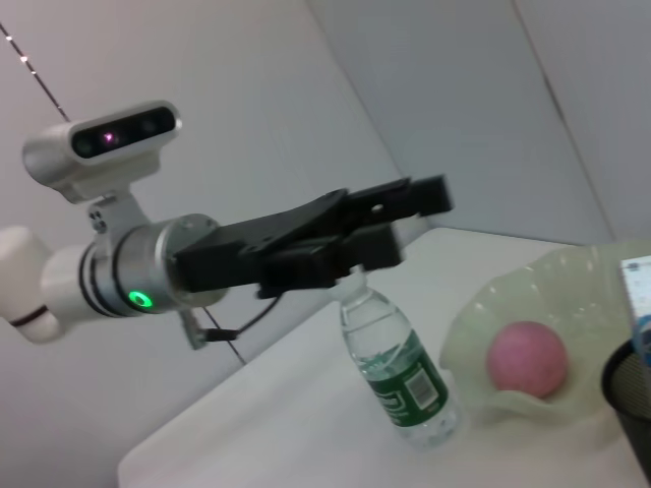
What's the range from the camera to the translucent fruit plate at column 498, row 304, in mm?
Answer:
It's roughly 607mm from the lens.
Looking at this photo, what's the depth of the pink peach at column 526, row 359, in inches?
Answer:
The depth is 20in.
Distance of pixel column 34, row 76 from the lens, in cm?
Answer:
Close to 80cm.
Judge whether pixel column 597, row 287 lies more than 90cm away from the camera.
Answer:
nope
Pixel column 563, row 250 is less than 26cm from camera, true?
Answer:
nope
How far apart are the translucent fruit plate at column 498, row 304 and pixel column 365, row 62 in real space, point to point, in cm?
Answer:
Looks like 43cm.
